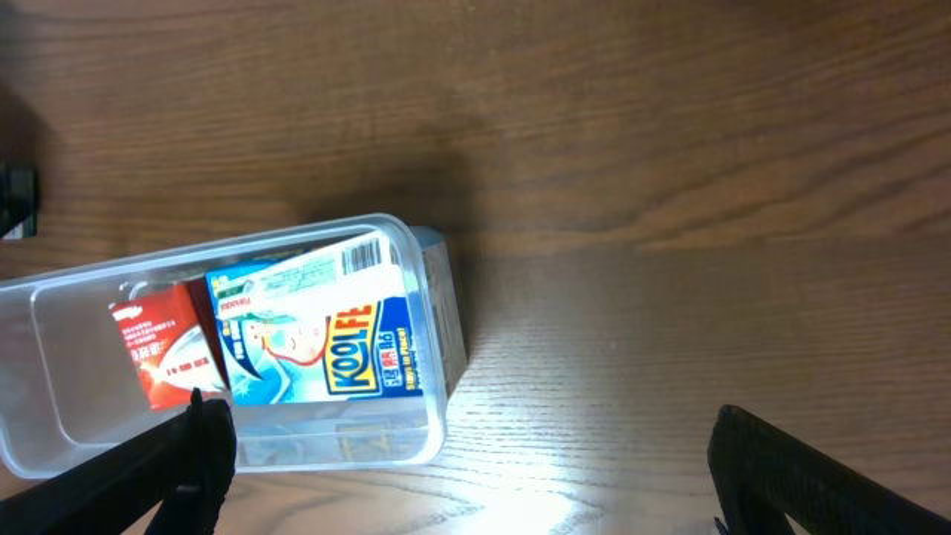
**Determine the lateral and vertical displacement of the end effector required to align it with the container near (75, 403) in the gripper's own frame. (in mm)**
left 299 mm, down 172 mm

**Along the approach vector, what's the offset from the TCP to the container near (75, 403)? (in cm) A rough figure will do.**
21 cm

